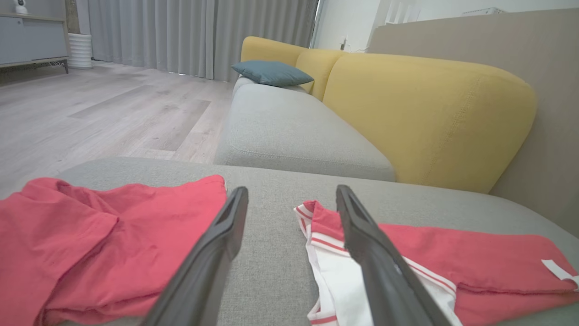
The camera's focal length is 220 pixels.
From the lens, point (192,23) is about 3.10m away.
The depth at point (368,27) is 1.76m.
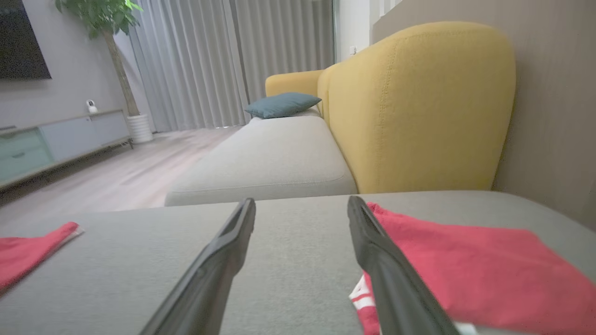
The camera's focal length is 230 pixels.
From the lens, point (454,283) is about 0.19m away.
The depth at point (307,70) is 3.41m.
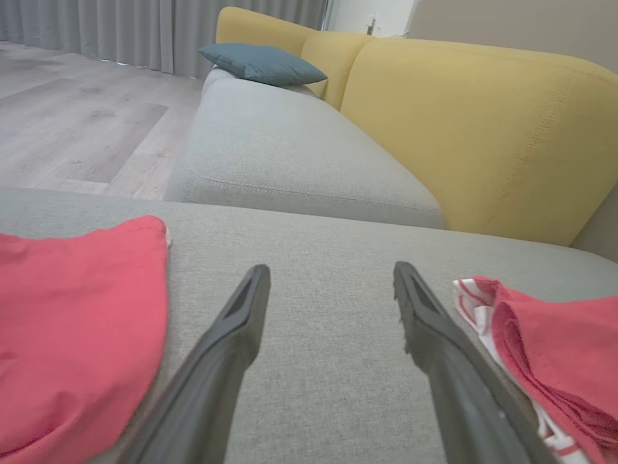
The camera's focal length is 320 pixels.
From the lens, point (505,367) is about 0.21m away.
The depth at point (355,377) is 0.20m.
